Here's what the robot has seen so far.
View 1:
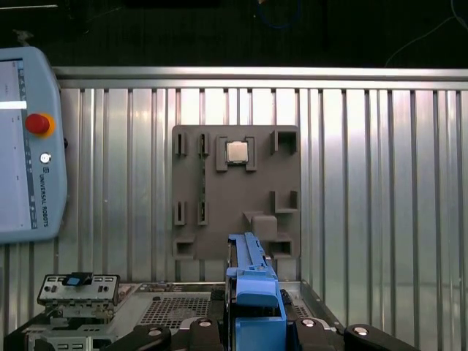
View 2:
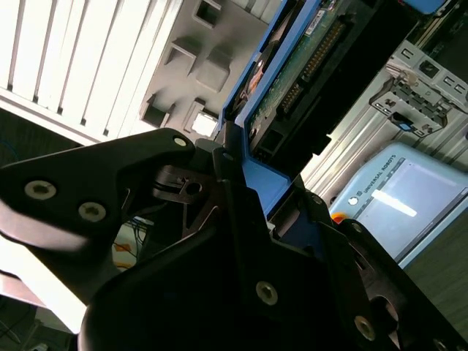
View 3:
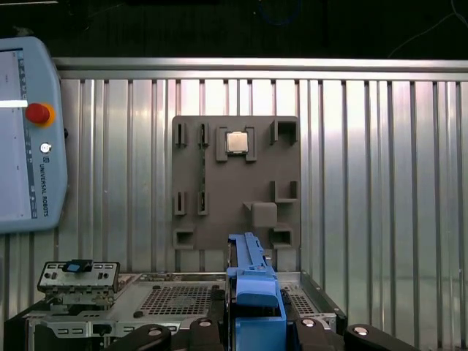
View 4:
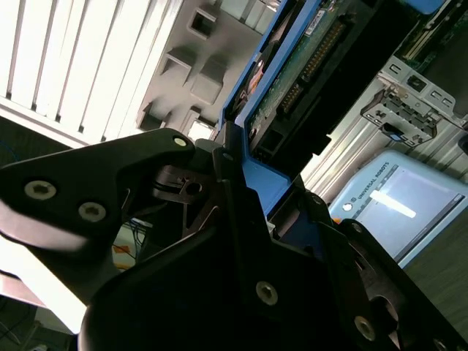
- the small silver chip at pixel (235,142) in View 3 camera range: 45.7 cm
